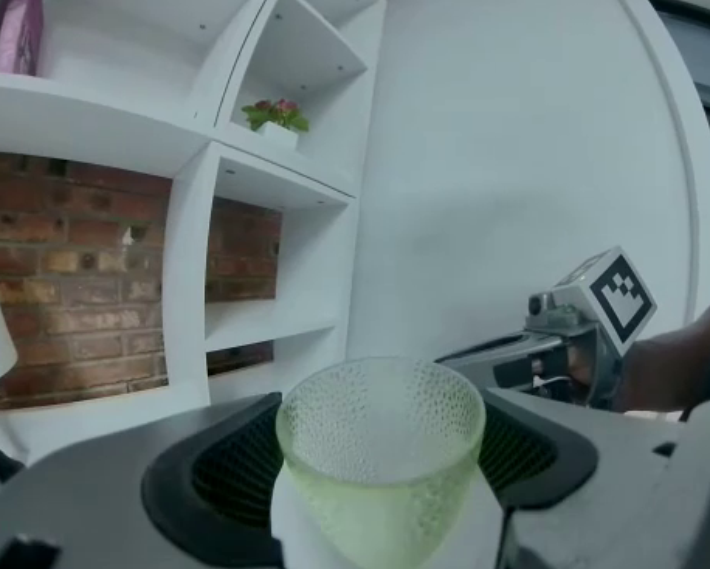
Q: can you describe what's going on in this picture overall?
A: a gripper with dark ribbed pads is around a pale green, textured cup in the foreground. behind it are white shelves with a small potted plant, a patch of brick wall and a plain pale wall. off to the right there's another metallic device with a black and white marker on it, and what looks like someone's arm.
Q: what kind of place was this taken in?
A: it's indoors, in a room with white shelving and some exposed brick.
Q: Is point x=261, y=144 or is point x=303, y=258 the farther one from the camera?
A: point x=303, y=258
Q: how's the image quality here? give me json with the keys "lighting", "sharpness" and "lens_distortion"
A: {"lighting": "fairly even, slightly cool", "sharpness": "a bit soft", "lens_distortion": true}
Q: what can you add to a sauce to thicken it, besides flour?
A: a cornstarch slurry
Q: Out of the cup at pixel x=380, y=459 and point x=389, y=261, which is closer in?
A: the cup at pixel x=380, y=459
